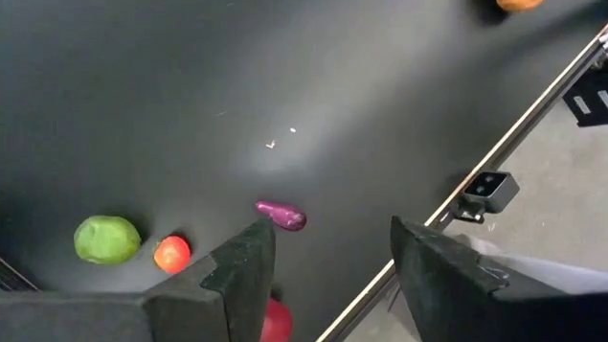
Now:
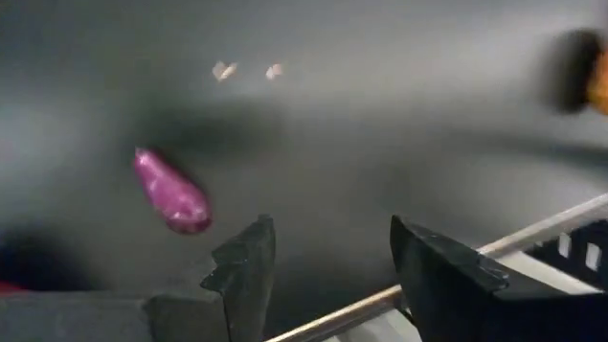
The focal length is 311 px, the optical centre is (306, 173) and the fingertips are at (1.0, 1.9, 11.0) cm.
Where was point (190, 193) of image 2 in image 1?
[290, 209]
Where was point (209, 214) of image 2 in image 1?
[304, 215]
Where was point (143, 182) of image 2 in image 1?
[266, 215]
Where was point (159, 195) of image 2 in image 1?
[276, 217]
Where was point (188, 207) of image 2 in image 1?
[291, 216]
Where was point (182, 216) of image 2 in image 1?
[291, 221]
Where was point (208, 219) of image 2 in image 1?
[304, 218]
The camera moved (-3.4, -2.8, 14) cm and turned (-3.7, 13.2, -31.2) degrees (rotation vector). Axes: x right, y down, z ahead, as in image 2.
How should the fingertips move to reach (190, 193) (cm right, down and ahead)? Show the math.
In image 1: (290, 209)
Lens distortion: small
With the camera's turn undone = (290, 209) rotated by (3.7, -13.2, 31.2) degrees = (208, 157)
Shift in y = 157 - 193 = -36 px
Pixels from centre = 157 - 173 = -16 px
Depth = (focal length × move down - pixels from centre × move ahead) / shift = (311 × (-2.8) - (-16) × 14) / (-36) = (-870.8 - (-224)) / (-36) = -646.8 / (-36) = 18.0 cm
Right of the camera = (x - centre x) × depth / focal length = (190 - 306) × 18.0 / 311 = -6.7 cm
Down from the camera = (y - centre y) × depth / focal length = (193 - 173) × 18.0 / 311 = 1.2 cm
Offset = (right, down, depth) - fingertips = (-6.7, 1.2, 18.0) - (1.0, 1.9, 11.0) = (-7.7, -0.7, 7.0) cm
Between the fingers? no
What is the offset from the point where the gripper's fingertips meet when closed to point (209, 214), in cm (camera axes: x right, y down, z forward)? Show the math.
In image 1: (304, 215)
Lens distortion: small
With the camera's turn undone = (304, 215) rotated by (3.7, -13.2, 31.2) degrees = (218, 170)
Shift in y = 170 - 214 = -44 px
Pixels from centre = 170 - 173 = -3 px
Depth = (focal length × move down - pixels from centre × move ahead) / shift = (311 × (-2.8) - (-3) × 14) / (-44) = (-870.8 - (-42)) / (-44) = -828.8 / (-44) = 18.8 cm
Right of the camera = (x - centre x) × depth / focal length = (209 - 306) × 18.8 / 311 = -5.9 cm
Down from the camera = (y - centre y) × depth / focal length = (214 - 173) × 18.8 / 311 = 2.5 cm
Offset = (right, down, depth) - fingertips = (-5.9, 2.5, 18.8) - (1.0, 1.9, 11.0) = (-6.9, 0.6, 7.8) cm
Between the fingers? no
